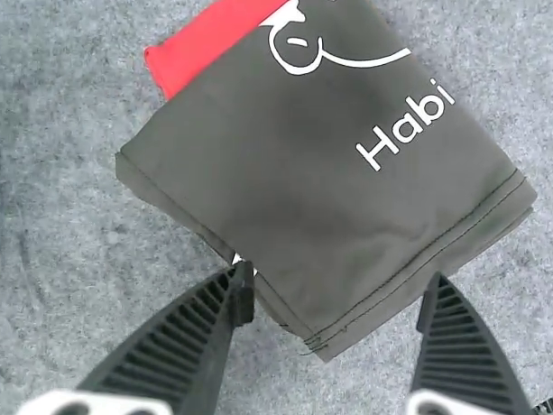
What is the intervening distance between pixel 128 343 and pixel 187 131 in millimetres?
126

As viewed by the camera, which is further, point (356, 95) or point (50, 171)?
point (50, 171)

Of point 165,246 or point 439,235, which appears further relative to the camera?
point 165,246

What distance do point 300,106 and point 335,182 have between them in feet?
0.14

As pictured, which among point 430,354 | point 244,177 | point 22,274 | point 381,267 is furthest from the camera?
point 22,274

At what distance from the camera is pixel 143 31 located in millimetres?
265

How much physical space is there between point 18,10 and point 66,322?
0.20 metres

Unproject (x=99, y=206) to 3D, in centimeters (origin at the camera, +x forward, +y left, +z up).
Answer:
(26.4, 11.4, 0.1)

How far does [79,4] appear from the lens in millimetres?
261

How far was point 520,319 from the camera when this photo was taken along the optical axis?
0.29 meters

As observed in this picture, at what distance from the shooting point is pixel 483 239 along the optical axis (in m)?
0.22

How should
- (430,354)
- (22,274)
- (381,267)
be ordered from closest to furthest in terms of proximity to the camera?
(430,354) < (381,267) < (22,274)

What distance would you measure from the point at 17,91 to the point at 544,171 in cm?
36.0

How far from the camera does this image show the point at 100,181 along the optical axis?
0.26m

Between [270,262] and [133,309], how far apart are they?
10.9 cm

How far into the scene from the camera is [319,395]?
277 millimetres

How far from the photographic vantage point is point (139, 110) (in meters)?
0.27

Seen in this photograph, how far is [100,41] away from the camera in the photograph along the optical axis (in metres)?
0.26

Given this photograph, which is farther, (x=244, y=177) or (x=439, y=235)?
(x=439, y=235)

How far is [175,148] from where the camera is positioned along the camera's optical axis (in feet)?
0.63

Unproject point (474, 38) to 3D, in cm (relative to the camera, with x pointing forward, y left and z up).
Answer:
(28.5, -14.0, 11.9)

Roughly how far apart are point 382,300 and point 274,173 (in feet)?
0.31

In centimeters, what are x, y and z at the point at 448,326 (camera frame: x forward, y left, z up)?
(9.8, -4.2, -2.9)
